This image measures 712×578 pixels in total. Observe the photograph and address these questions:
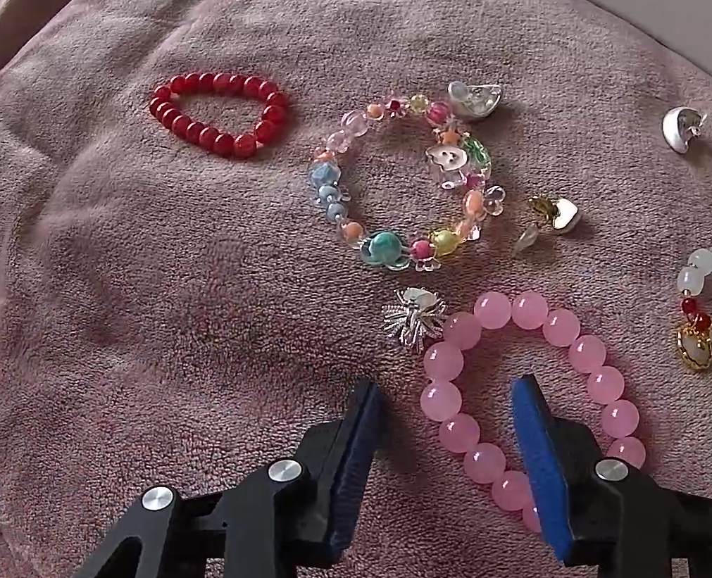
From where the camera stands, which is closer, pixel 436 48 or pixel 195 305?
pixel 195 305

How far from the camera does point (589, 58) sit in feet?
0.556

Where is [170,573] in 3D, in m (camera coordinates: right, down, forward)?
(-0.034, 0.047, 0.057)

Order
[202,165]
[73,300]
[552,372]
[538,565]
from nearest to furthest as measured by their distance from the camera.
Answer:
[538,565]
[552,372]
[73,300]
[202,165]

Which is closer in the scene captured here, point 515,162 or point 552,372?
point 552,372

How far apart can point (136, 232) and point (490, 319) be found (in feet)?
0.449

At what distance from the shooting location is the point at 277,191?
0.159 metres

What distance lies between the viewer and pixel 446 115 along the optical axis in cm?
16.4

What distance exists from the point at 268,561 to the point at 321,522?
14mm

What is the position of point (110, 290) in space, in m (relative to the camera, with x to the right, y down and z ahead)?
(-0.096, 0.001, 0.148)

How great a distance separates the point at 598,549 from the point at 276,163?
0.540 ft

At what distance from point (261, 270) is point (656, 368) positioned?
13.5 centimetres

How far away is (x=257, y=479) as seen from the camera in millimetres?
79

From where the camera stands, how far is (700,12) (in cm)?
13.9

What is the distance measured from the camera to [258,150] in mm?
174

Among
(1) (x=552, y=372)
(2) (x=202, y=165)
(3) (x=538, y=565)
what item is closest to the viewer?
(3) (x=538, y=565)

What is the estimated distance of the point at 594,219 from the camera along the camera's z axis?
0.140m

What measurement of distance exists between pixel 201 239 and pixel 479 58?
0.482 ft

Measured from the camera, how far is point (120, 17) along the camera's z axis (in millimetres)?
223

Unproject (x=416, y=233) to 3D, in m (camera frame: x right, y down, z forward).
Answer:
(0.020, -0.019, 0.145)

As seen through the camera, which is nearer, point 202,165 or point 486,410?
point 486,410

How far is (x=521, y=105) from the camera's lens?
167 millimetres
